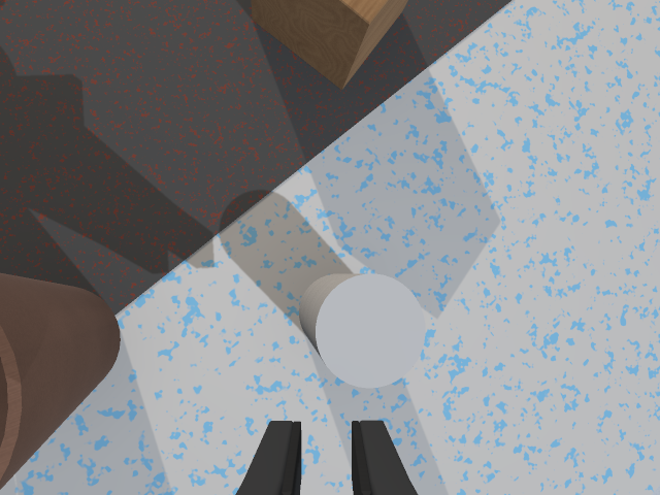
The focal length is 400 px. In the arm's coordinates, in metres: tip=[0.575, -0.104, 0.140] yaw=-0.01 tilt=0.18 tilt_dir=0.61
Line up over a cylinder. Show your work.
Cylinder: pixel (363, 327)
Spot straight below the gripper: (298, 368)
Gap right in the image ≈ 0.018 m
Gap up in the image ≈ 0.029 m
Image right, in the arm's axes = (cos(yaw), sin(yaw)) = (cos(-0.01), sin(-0.01)) = (1.000, -0.010)
Image up, in the arm's axes = (-sin(yaw), cos(yaw)) = (0.010, 1.000)
Move = gap right × image right + gap up × image up = 0.018 × (1.000, -0.010) + 0.029 × (0.010, 1.000) = (0.018, 0.029) m
Target = tip + move = (0.575, -0.104) + (0.018, 0.029) = (0.593, -0.075) m
Length of the move = √(0.018² + 0.029²) = 0.034 m
Lined up already (within 0.02 m)? 0.034 ≥ 0.02, so no
